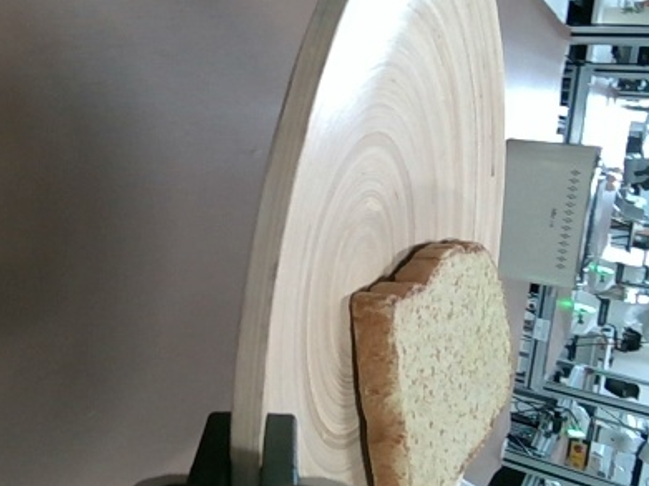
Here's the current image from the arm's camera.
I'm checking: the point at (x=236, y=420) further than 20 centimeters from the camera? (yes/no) No
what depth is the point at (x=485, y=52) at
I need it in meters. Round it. About 0.32 meters
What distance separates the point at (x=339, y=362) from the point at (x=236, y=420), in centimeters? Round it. About 11 centimeters
